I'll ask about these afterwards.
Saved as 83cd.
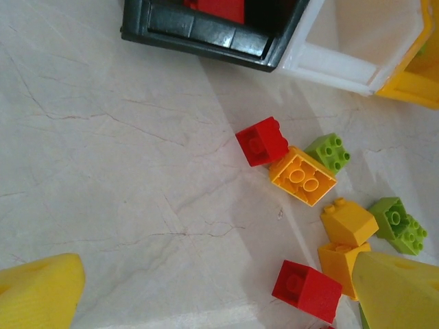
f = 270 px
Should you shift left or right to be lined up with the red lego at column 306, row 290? I'm going with right.
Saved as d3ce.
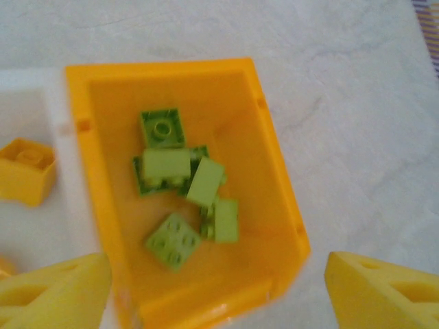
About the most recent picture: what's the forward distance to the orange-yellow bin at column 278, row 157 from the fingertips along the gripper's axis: The orange-yellow bin at column 278, row 157 is 9.6 cm ahead.
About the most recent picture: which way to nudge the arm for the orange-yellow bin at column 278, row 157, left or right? I'm going with right.
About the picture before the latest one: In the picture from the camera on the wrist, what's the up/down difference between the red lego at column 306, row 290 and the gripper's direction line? Just 10.1 cm down.
